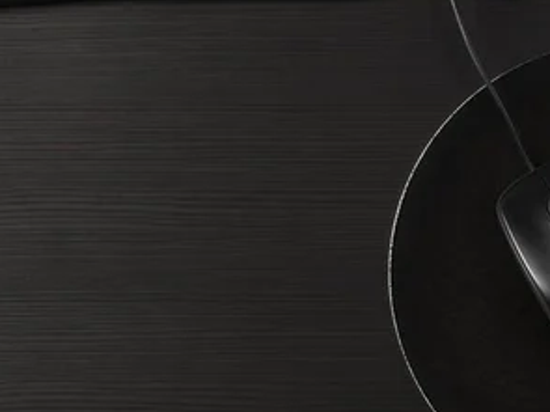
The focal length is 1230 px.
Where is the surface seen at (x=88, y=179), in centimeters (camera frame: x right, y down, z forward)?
(-11, -2, 75)

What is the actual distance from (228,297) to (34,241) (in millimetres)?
123

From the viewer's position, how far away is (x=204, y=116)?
0.75m

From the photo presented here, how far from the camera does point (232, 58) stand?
2.45 feet

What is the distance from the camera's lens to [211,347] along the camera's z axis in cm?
75

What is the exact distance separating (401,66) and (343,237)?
0.11 meters

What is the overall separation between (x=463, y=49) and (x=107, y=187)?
0.76 ft

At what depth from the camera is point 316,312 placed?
76 cm

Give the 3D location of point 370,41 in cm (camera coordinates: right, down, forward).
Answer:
(6, -10, 75)

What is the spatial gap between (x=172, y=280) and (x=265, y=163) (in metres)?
0.09

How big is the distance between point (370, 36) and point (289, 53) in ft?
0.16

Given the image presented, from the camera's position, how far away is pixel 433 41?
75 centimetres

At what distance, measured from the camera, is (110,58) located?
74 centimetres

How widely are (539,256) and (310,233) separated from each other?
14cm

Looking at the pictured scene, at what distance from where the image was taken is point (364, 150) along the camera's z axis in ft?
2.48

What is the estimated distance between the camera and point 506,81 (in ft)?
2.44

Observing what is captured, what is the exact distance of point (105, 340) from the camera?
751 mm

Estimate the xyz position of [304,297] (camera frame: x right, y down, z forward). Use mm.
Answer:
(18, 55, 755)
